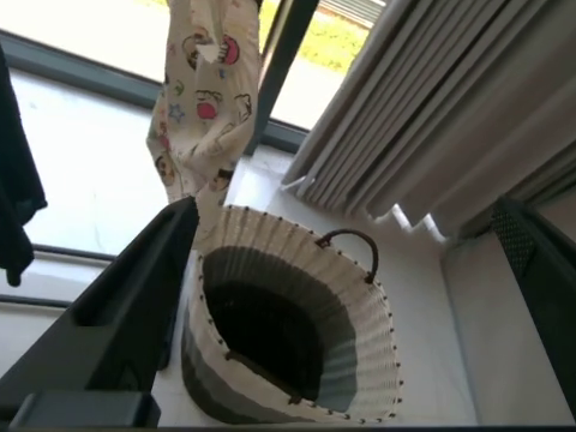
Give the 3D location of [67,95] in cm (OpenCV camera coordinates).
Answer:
(-62.2, -34.2, 113.8)

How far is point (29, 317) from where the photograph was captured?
86.9 centimetres

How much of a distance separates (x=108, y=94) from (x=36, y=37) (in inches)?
9.36

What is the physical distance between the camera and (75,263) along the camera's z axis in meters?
0.950

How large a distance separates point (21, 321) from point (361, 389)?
28.62 inches

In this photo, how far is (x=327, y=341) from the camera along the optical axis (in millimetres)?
878

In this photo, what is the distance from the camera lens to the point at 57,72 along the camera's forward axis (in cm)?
113.7

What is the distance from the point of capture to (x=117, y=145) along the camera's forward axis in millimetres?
1121

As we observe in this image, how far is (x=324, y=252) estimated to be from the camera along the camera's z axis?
0.810 m

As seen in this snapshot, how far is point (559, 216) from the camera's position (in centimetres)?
111.7

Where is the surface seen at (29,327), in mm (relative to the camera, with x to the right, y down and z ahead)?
(-551, 238, 862)

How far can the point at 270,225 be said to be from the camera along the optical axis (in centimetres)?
80.1

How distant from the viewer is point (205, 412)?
3.015ft

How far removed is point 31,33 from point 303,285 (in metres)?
1.043

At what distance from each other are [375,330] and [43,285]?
2.421 feet

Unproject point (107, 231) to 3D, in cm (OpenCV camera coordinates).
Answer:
(-45.2, 3.8, 100.8)

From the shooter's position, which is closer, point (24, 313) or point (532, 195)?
point (24, 313)

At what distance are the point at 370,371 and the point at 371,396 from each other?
0.180 feet

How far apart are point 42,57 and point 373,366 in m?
1.194
